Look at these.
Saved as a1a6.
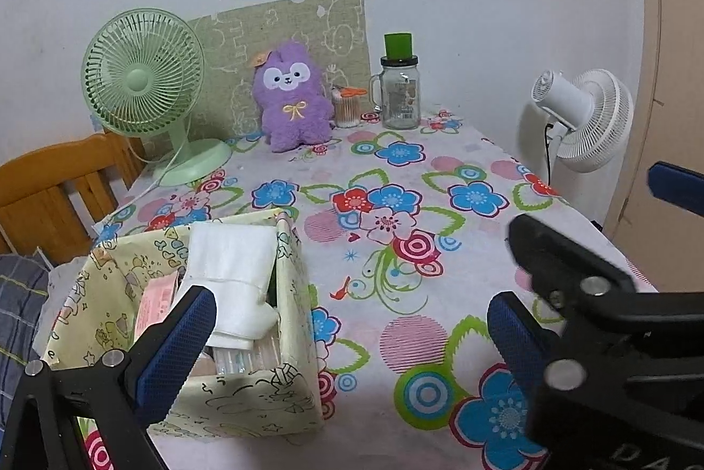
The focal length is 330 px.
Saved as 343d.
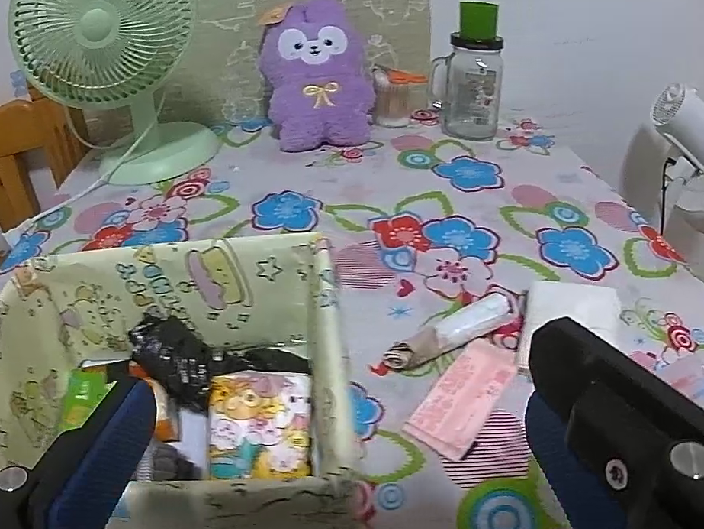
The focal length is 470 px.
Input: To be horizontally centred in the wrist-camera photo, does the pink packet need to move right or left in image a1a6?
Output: right
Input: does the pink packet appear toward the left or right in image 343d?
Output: right
